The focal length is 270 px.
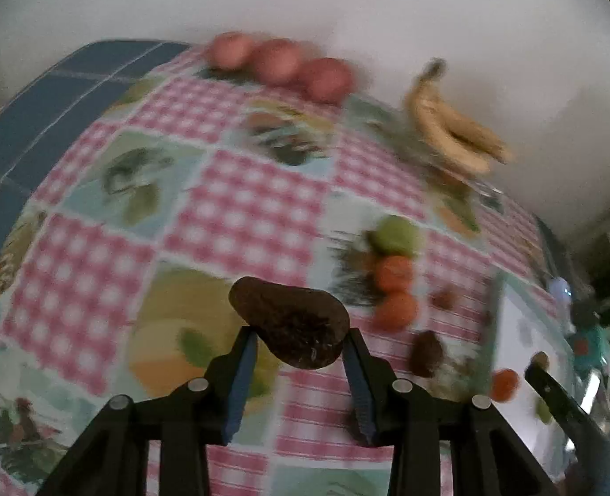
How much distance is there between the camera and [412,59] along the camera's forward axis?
345 mm

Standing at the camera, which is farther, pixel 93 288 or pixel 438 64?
pixel 438 64

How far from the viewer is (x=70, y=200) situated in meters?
0.179

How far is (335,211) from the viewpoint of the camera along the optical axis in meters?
0.263

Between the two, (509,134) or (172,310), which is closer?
(172,310)

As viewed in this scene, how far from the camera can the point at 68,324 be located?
13.9 cm

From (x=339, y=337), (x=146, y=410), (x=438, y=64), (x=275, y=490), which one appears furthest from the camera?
(x=438, y=64)

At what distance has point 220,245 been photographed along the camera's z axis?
0.211m

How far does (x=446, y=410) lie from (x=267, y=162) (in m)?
0.256

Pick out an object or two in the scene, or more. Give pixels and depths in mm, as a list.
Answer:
- dark brown avocado (292, 325): 111 mm

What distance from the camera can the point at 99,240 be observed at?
0.577 feet

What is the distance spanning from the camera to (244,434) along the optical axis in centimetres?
15.0

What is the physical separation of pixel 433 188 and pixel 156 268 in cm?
34.8

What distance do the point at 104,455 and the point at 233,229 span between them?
196 millimetres

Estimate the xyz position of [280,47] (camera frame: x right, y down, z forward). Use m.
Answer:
(-0.031, -0.284, 0.305)

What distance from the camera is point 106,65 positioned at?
28.4cm

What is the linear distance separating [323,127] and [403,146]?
112 millimetres

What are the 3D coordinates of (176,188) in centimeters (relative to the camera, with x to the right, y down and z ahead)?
(-11.6, -5.5, 22.2)
